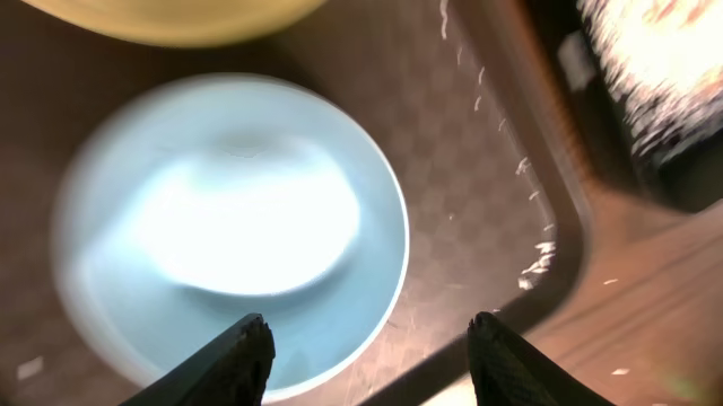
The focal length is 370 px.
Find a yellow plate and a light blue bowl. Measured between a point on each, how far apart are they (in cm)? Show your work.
Yellow plate: at (172, 23), depth ≈ 15.3 cm
Light blue bowl: at (232, 212), depth ≈ 17.3 cm
Difference across the image ≈ 8.2 cm
Depth difference = 17.3 - 15.3 = 2.0 cm
Straight-line distance = sqrt(difference across the image^2 + depth difference^2) = sqrt(8.2^2 + 2.0^2) = 8.4 cm
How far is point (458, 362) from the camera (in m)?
0.206
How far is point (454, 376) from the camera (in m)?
0.205
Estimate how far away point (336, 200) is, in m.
0.180
